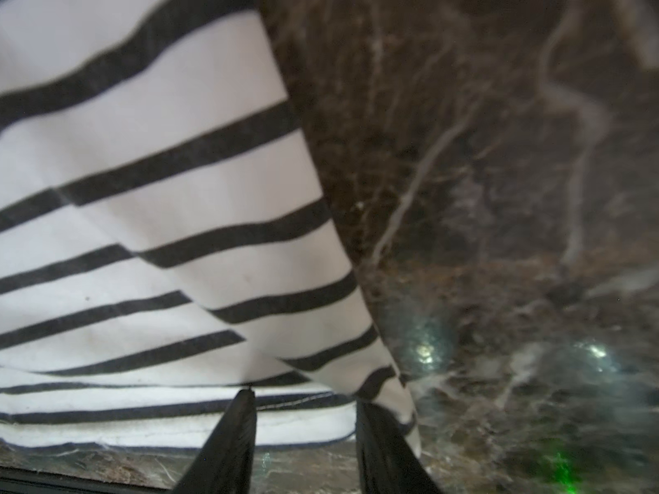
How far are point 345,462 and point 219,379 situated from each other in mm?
70

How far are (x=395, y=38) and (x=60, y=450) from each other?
261mm

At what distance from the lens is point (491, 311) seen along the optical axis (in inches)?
2.97

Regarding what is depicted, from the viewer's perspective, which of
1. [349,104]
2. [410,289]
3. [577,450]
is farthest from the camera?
[577,450]

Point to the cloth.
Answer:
(125, 214)

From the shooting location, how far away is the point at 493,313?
76mm

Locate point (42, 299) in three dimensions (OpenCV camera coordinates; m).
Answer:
(-0.087, 0.015, 0.076)

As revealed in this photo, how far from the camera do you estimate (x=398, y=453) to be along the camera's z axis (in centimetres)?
6.8

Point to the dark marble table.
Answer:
[510,171]

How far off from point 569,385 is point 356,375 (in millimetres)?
60

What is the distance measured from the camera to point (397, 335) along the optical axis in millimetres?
83

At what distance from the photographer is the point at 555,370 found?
8.4cm

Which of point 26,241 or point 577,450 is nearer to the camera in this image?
point 26,241

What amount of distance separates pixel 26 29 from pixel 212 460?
0.087 meters

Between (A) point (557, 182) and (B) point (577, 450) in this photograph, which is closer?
(A) point (557, 182)

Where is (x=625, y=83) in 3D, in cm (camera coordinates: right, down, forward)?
(4.8, -2.5, 5.0)

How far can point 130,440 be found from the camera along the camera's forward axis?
0.450 feet

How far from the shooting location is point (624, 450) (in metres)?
0.099

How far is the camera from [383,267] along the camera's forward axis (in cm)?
7.2
